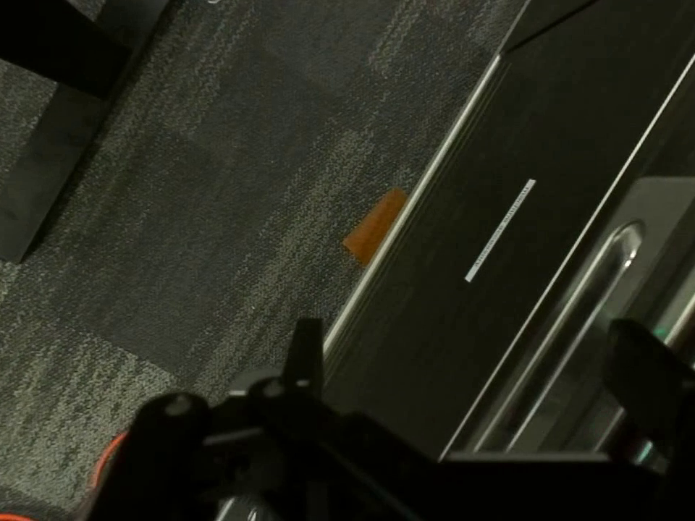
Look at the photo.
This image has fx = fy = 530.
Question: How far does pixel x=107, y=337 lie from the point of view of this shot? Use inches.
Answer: 34.6

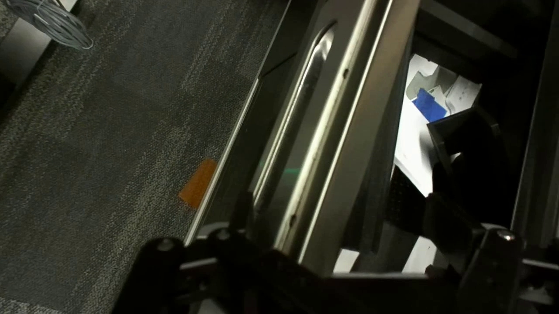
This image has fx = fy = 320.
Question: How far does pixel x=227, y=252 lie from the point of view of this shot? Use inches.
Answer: 4.2

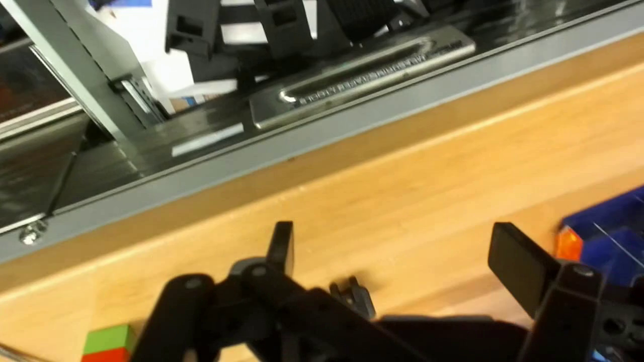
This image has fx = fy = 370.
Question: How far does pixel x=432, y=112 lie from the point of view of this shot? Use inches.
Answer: 10.8

